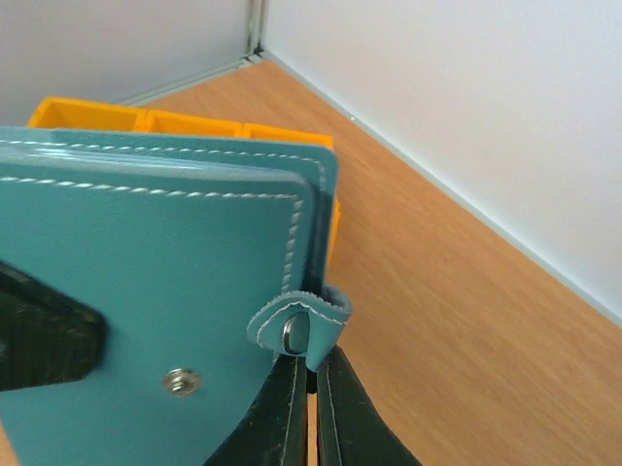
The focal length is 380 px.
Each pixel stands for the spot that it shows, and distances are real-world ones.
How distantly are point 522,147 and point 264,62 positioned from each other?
477 millimetres

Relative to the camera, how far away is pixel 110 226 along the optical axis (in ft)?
0.227

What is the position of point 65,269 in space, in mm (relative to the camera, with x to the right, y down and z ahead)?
(-46, 8, 73)

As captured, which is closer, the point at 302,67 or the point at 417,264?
the point at 417,264

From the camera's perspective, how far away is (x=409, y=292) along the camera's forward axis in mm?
491

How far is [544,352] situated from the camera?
1.573 feet

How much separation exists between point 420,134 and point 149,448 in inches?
23.94

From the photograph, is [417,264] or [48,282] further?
[417,264]

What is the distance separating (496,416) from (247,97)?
587 mm

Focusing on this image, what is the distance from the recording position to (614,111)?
43.2 centimetres

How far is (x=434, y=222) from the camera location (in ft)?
1.875

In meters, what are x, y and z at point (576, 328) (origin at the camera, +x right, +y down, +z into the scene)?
(0.363, 0.133, 0.510)

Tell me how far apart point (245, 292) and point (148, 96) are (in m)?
0.669

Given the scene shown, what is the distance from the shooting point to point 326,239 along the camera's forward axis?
85 mm

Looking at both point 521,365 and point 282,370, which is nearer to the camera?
point 282,370

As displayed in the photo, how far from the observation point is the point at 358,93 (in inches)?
26.46

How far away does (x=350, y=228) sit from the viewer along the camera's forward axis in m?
0.534

